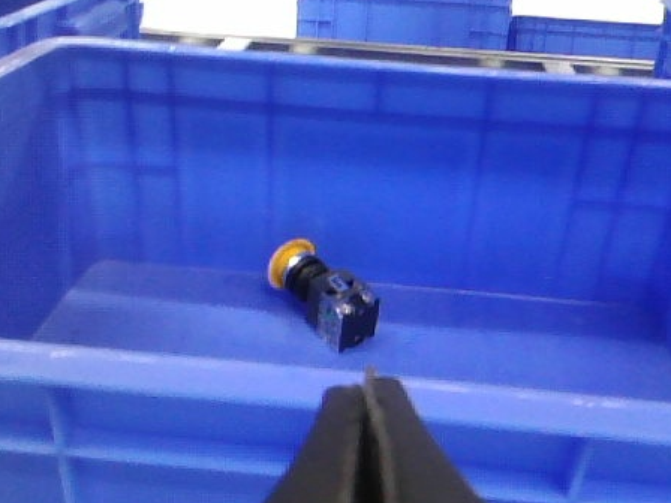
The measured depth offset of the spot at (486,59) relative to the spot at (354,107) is sixty-six centimetres.
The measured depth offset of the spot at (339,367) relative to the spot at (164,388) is twenty-six centimetres.
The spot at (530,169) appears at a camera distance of forty-eight centimetres.
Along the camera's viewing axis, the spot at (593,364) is forty-six centimetres out.
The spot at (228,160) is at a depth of forty-nine centimetres.
